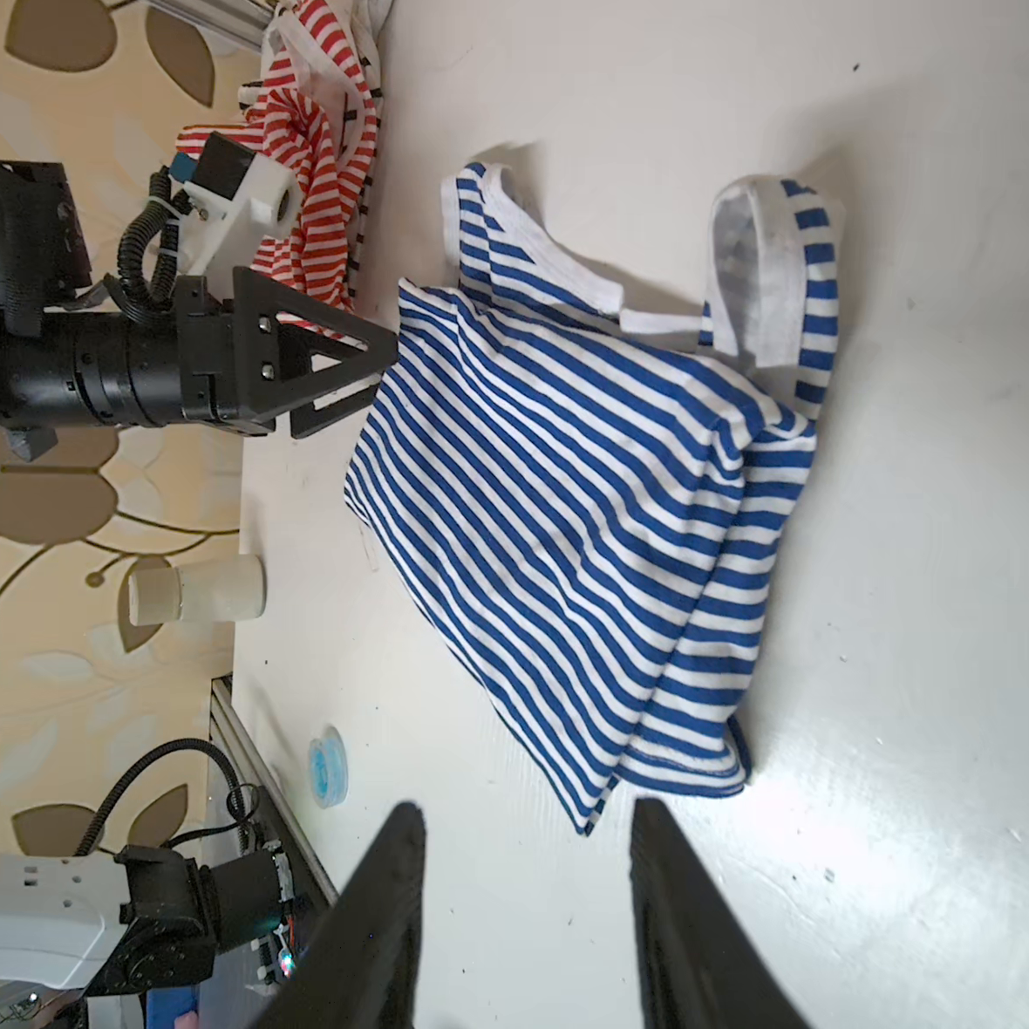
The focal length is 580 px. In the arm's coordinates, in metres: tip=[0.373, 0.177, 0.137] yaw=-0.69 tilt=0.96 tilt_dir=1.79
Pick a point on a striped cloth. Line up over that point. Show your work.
Striped cloth: pixel (577, 475)
Going straight down, the gripper lands at: (819, 693)
Offset right in the image ≈ -0.084 m
Offset up in the image ≈ 0.068 m
Image right, in the arm's axes = (cos(yaw), sin(yaw)) = (cos(-0.69), sin(-0.69)) = (0.771, -0.637)
Image up, in the arm's axes = (-sin(yaw), cos(yaw)) = (0.637, 0.771)
Move = offset right × image right + offset up × image up = -0.084 × (0.771, -0.637) + 0.068 × (0.637, 0.771) = (-0.021, 0.106) m
Target = tip + move = (0.373, 0.177) + (-0.021, 0.106) = (0.352, 0.283) m
Length of the move = √((-0.021)² + 0.106²) = 0.108 m
Lined up before the move (within 0.02 m)? 0.108 ≥ 0.02, so no
